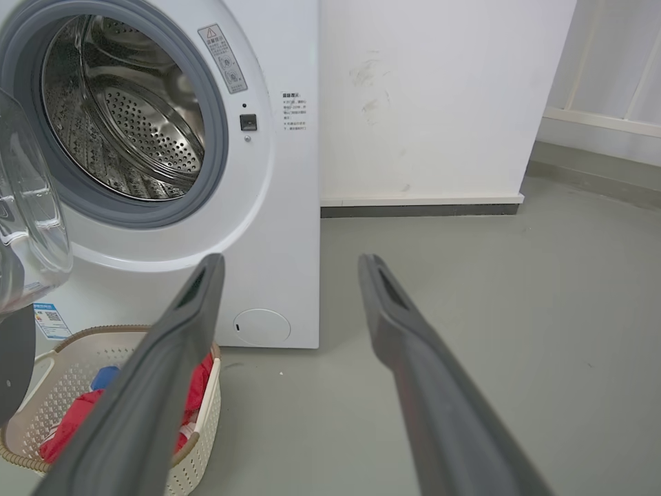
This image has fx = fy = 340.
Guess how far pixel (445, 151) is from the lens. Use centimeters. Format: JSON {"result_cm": 110.1}
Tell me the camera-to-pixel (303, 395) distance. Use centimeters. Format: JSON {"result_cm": 65.3}
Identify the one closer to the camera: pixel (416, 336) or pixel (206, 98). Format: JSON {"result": "pixel (416, 336)"}
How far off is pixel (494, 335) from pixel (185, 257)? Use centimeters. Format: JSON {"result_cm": 67.2}
